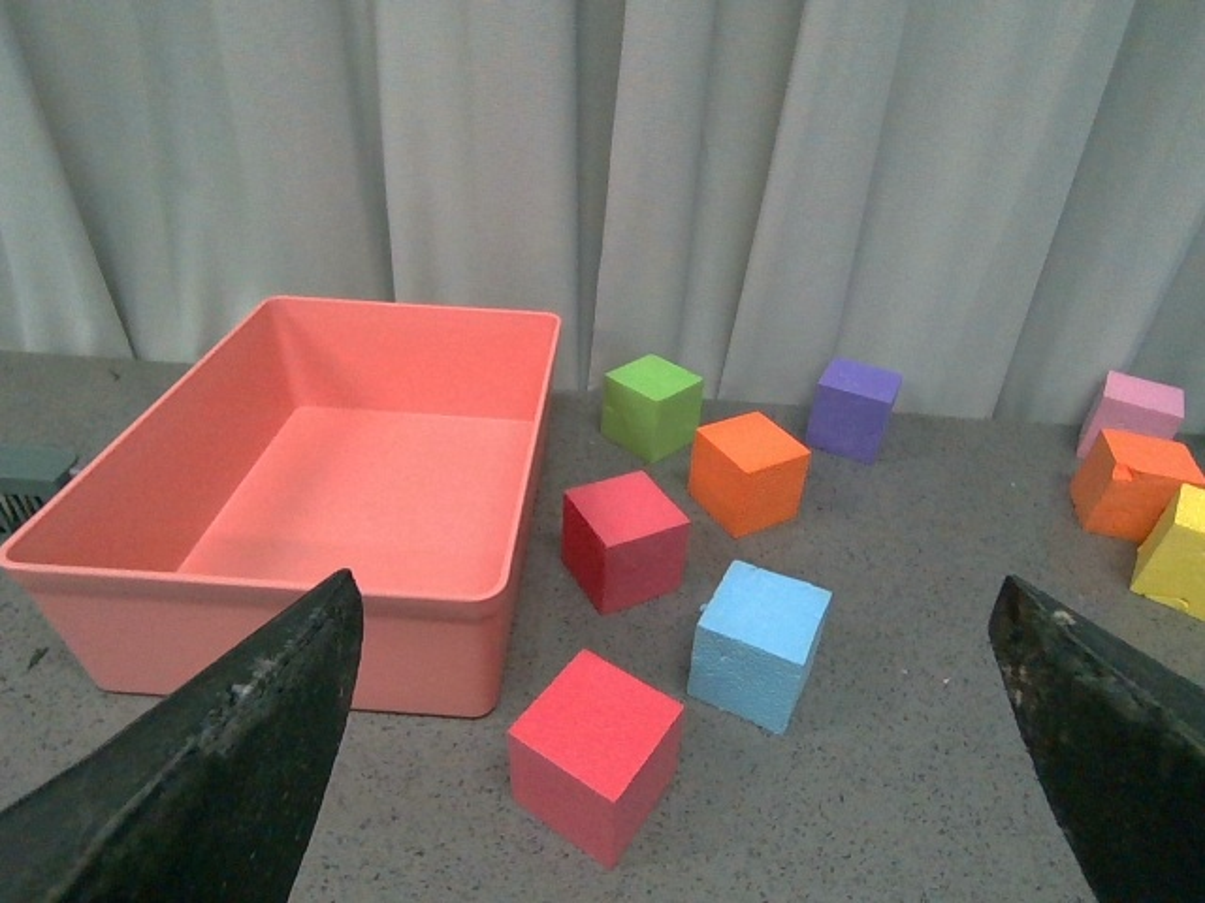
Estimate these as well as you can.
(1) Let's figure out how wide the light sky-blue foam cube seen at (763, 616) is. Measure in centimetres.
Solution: 6.0 cm.
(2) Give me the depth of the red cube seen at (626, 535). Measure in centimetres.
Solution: 45.4 cm.
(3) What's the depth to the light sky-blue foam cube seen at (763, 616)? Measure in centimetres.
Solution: 40.4 cm.
